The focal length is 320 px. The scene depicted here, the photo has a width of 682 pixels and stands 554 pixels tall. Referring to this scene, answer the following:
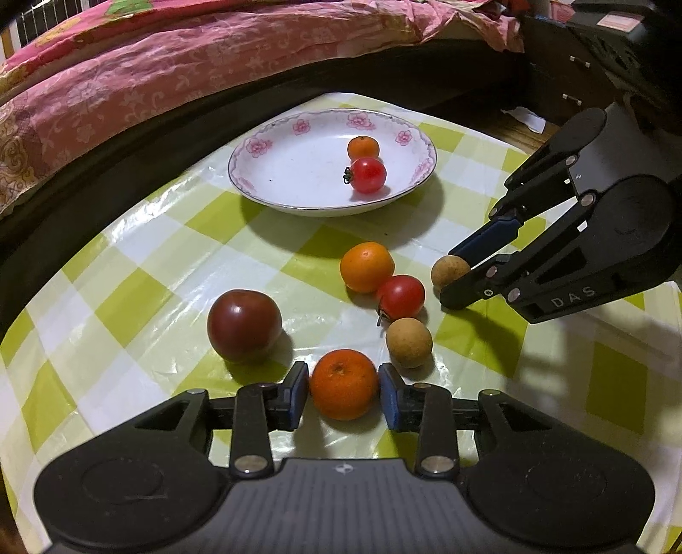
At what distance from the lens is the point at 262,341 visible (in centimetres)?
15.6

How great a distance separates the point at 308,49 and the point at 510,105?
1.227 m

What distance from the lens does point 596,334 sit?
0.169 metres

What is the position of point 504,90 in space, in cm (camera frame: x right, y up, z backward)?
(72.8, 92.7, -107.1)

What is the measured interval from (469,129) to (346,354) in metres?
0.335

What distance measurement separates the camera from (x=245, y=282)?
8.25 inches

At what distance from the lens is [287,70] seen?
1.106 ft

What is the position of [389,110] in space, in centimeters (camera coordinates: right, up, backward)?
(6.1, 24.2, -36.1)

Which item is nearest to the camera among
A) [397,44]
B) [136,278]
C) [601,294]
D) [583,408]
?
[601,294]

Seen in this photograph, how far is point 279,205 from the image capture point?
0.673 feet

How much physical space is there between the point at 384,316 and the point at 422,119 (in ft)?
0.960

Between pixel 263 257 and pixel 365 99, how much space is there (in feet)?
1.024

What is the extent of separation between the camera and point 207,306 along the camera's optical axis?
0.647ft

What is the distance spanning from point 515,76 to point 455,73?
0.712 m

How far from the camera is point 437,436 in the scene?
0.072 meters

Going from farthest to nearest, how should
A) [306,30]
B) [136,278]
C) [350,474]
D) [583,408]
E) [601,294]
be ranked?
[306,30], [136,278], [583,408], [601,294], [350,474]

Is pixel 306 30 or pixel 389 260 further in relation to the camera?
pixel 306 30

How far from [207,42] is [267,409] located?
37.4 cm

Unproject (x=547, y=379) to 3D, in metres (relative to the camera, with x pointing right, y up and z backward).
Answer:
(0.122, -0.050, -0.156)

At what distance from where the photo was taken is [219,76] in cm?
28.0

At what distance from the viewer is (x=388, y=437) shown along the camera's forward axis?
145mm

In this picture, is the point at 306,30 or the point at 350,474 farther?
the point at 306,30

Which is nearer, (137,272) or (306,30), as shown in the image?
(137,272)
